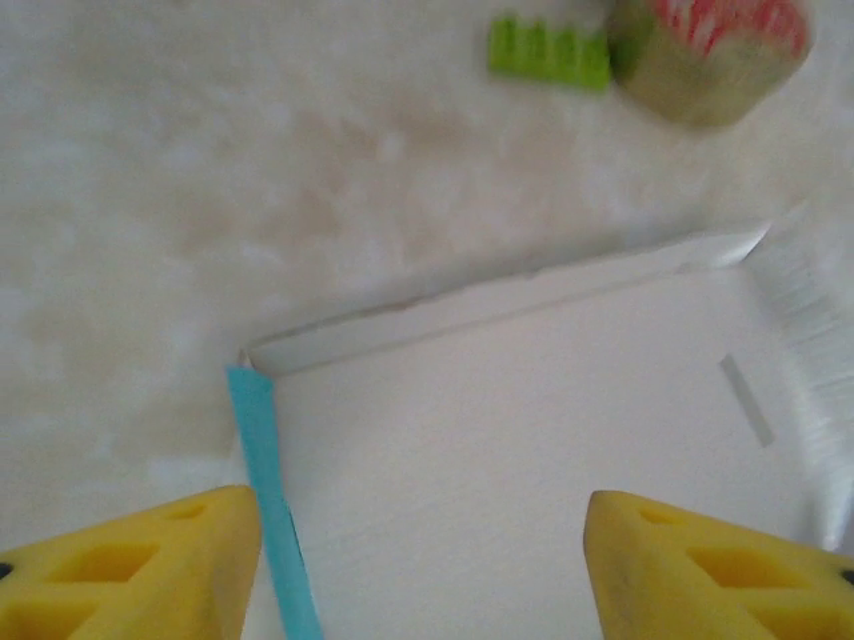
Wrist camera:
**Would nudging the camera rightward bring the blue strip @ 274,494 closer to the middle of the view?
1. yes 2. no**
2. no

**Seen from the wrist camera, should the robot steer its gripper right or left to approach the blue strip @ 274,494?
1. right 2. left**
2. left

